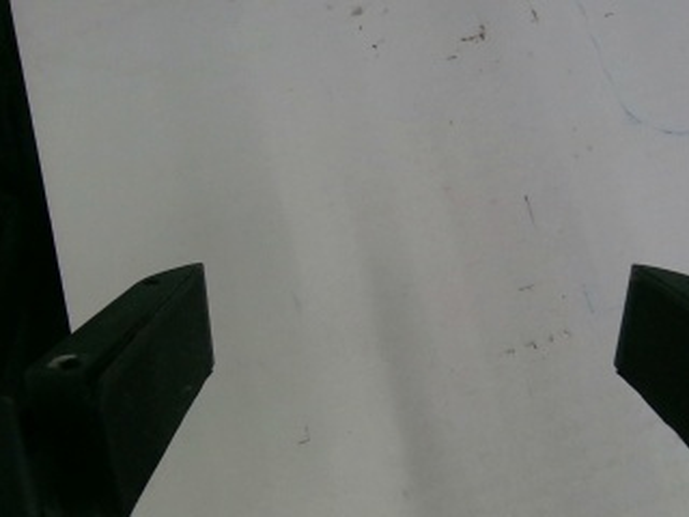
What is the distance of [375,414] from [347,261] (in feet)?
0.244

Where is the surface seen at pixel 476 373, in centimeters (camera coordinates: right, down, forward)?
(6.3, 5.5, 22.0)

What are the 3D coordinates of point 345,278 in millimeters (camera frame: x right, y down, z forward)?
(1, 10, 231)

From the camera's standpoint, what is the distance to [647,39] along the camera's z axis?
0.781ft

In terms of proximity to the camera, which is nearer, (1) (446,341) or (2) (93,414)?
(2) (93,414)

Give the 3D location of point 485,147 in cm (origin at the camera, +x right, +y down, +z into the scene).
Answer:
(7.2, -5.7, 23.6)

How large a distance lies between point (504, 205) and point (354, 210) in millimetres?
76

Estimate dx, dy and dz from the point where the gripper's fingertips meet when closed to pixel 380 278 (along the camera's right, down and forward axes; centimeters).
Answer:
(0.3, 0.4, 11.8)

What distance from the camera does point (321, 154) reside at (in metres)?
0.242

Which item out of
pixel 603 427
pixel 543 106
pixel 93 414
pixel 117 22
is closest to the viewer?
pixel 93 414

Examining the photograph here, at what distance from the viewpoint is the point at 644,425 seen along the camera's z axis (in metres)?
0.210

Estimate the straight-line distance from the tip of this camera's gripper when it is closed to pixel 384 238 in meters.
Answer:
0.122

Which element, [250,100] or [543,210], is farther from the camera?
[250,100]

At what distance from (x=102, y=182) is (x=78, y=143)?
0.026 m

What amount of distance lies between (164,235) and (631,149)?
0.793 feet

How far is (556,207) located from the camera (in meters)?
0.228

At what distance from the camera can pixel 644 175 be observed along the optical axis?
22.7 centimetres

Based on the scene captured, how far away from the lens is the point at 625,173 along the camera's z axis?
0.228 meters

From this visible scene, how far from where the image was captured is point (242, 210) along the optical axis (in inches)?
9.47

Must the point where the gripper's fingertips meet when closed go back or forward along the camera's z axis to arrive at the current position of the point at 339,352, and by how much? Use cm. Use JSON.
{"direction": "forward", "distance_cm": 11.5}

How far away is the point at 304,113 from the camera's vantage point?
24.6 centimetres

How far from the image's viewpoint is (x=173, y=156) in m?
0.248

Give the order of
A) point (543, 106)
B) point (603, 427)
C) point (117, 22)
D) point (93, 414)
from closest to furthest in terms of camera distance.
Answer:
1. point (93, 414)
2. point (603, 427)
3. point (543, 106)
4. point (117, 22)

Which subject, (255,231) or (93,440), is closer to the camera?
(93,440)

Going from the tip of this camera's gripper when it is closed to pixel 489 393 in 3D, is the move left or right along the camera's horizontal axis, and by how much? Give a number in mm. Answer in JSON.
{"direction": "right", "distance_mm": 54}

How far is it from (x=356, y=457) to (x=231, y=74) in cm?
20.5

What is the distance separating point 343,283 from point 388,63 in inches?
4.69
